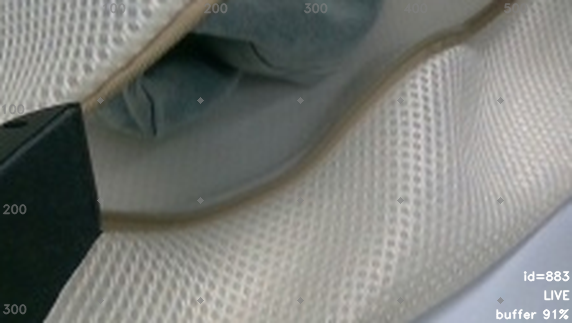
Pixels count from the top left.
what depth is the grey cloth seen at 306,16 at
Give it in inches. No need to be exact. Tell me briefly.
Roughly 7 inches.
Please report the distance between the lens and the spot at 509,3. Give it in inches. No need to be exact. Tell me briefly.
Around 10 inches.
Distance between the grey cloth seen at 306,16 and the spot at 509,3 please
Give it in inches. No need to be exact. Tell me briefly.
About 5 inches, straight-line.
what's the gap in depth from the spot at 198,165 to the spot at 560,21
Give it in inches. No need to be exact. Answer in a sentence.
The spot at 560,21 is 2 inches farther back.
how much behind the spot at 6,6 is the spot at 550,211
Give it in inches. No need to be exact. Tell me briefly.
2 inches.
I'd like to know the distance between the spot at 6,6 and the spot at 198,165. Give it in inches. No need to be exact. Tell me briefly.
roughly 3 inches
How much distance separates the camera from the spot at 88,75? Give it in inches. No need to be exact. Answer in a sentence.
It's roughly 6 inches from the lens.
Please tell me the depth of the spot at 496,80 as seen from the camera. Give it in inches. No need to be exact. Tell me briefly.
Estimated at 9 inches.
